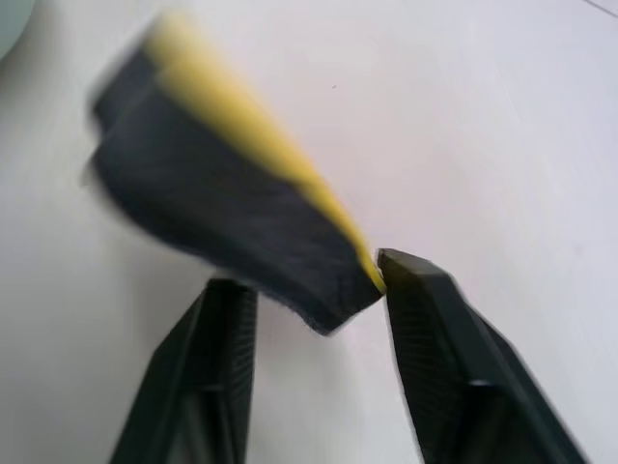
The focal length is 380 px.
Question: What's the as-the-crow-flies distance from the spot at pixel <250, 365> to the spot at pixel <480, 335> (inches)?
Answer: 1.7 inches.

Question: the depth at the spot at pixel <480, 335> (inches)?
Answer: 2.5 inches.

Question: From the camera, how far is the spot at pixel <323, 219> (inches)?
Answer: 3.2 inches.

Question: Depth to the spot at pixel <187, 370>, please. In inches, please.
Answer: 2.5 inches.

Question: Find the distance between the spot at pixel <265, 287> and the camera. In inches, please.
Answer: 3.0 inches.

